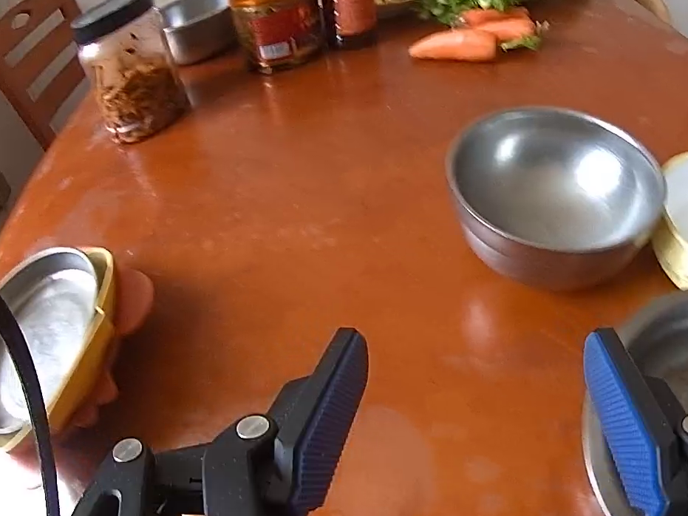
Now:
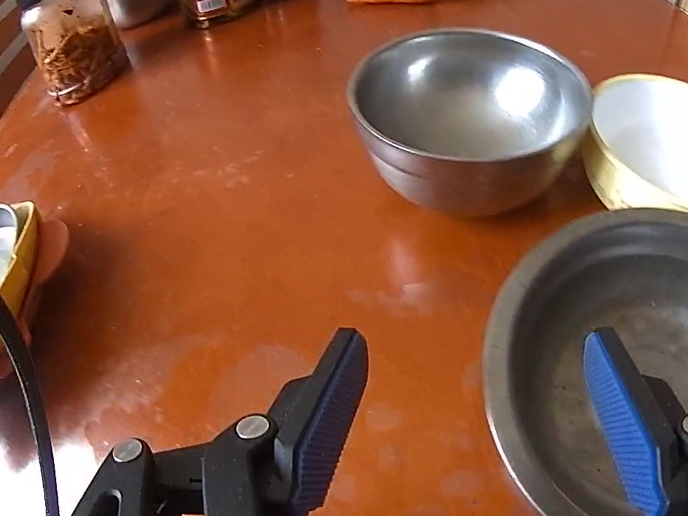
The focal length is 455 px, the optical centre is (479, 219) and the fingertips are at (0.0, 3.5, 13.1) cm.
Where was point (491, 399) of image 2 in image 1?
[582, 453]
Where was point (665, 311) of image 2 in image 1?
out of view
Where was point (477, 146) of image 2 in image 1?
[562, 229]
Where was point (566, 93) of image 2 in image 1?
[640, 177]
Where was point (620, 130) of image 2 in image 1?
[682, 205]
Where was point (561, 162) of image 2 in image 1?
[639, 246]
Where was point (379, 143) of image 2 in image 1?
[474, 222]
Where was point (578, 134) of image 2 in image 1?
[654, 222]
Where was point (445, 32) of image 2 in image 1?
[525, 109]
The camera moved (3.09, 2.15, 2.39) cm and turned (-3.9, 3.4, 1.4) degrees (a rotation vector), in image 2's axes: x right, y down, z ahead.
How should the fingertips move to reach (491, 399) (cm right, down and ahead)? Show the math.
Match in image 1: (582, 453)
Lens distortion: too large to triangulate
Depth ≈ 13.3 cm
Right of the camera ≈ 0.4 cm
Down from the camera ≈ 5.6 cm
From the fingertips = (right, down, depth) − fingertips = (0.4, 5.6, 13.3) − (0.0, 3.5, 13.1) = (0.4, 2.1, 0.2) cm
Between the fingers? no
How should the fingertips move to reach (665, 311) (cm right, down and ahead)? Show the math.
Match in image 1: out of view, so can't triangulate
Depth ≈ 19.5 cm
Right of the camera ≈ 8.6 cm
Down from the camera ≈ 4.3 cm
From the fingertips = (right, down, depth) − fingertips = (8.6, 4.3, 19.5) − (0.0, 3.5, 13.1) = (8.6, 0.8, 6.4) cm
Between the fingers? no
